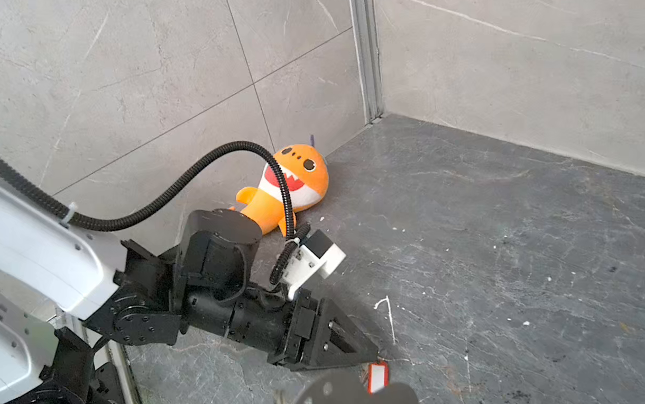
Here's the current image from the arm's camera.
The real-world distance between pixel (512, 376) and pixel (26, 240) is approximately 0.450 m.
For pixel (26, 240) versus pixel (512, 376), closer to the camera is pixel (26, 240).
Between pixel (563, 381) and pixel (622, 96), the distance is 0.392 m.
